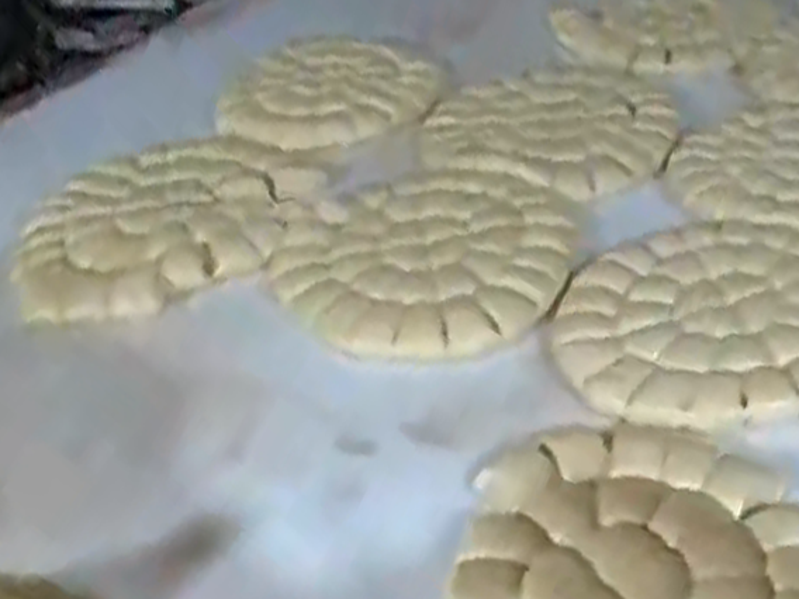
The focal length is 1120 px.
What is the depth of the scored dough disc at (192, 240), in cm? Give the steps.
Endpoints: (11, 274), (326, 177)
Real size ≈ 32.0 cm
Apparent size = √((326 − 11)² + (274 − 177)²) = 330 px
Distance from the camera = focal length × real size ÷ apparent size = 1120 × 32.0 ÷ 330 = 108.6 cm
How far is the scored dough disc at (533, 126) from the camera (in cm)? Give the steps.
Endpoints: (440, 102), (667, 153)
Real size ≈ 24.7 cm
Apparent size = √((667 − 440)² + (153 − 102)²) = 233 px
Distance from the camera = focal length × real size ÷ apparent size = 1120 × 24.7 ÷ 233 = 118.7 cm
